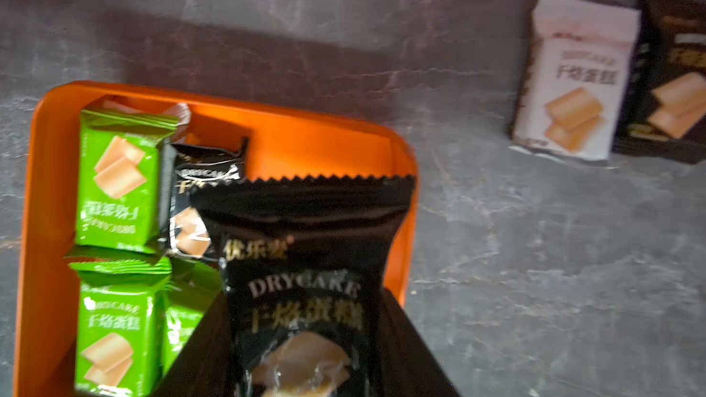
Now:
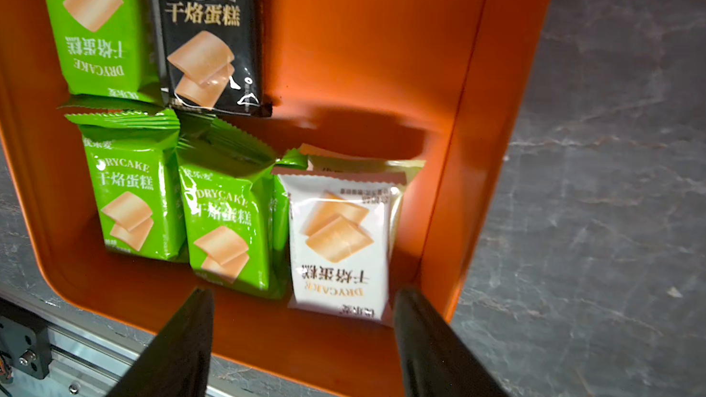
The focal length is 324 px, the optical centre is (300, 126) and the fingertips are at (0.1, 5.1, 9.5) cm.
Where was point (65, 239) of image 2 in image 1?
[37, 384]
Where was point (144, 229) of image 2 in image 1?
[121, 370]
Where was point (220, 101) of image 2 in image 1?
[208, 251]
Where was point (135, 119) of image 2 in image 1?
[133, 266]
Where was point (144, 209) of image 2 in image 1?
[126, 349]
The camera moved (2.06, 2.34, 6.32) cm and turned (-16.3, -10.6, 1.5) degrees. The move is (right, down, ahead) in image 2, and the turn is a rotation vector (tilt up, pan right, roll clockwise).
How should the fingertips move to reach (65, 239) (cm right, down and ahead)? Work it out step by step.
In image 1: (37, 384)
Lens distortion: small
With the camera's turn undone = (37, 384) rotated by (16.3, 10.6, -1.5) degrees = (157, 245)
Parallax in x = 157 − 65 = 92 px
Pixels from centre = 157 − 300 = -143 px
Depth = (focal length × move right − pixels from centre × move ahead) / parallax = (324 × 2.06 − (-143) × 6.32) / 92 = (667.44 − (-903.76)) / 92 = 1571.2 / 92 = 17.1 cm
Right of the camera ≈ -12.4 cm
Down from the camera ≈ 5.6 cm
From the fingertips = (right, down, depth) − fingertips = (-12.4, 5.6, 17.1) − (0.1, 5.1, 9.5) = (-12.5, 0.5, 7.6) cm
If I closed now, would that point be between the fingertips? no
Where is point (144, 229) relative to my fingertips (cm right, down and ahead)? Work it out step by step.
In image 1: (121, 370)
Lens distortion: small
With the camera's turn undone = (121, 370) rotated by (16.3, 10.6, -1.5) degrees = (216, 240)
Parallax in x = 216 − 144 = 72 px
Pixels from centre = 216 − 300 = -84 px
Depth = (focal length × move right − pixels from centre × move ahead) / parallax = (324 × 2.06 − (-84) × 6.32) / 72 = (667.44 − (-530.88)) / 72 = 1198.32 / 72 = 16.6 cm
Right of the camera ≈ -8.1 cm
Down from the camera ≈ 5.0 cm
From the fingertips = (right, down, depth) − fingertips = (-8.1, 5.0, 16.6) − (0.1, 5.1, 9.5) = (-8.2, -0.1, 7.1) cm
If I closed now, would that point be between the fingertips? no
